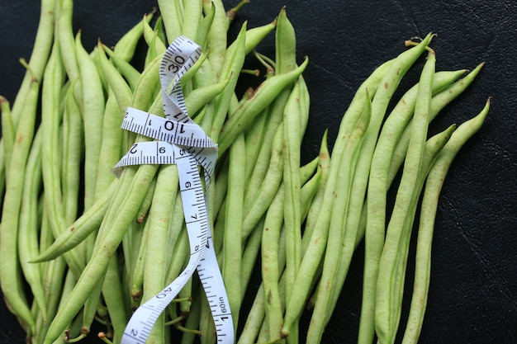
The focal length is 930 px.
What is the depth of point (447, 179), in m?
0.351
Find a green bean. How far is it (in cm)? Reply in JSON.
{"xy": [326, 221], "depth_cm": 33.8}
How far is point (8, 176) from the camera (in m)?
0.370
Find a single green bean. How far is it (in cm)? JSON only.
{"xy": [339, 225], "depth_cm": 33.5}
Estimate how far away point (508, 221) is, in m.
0.345
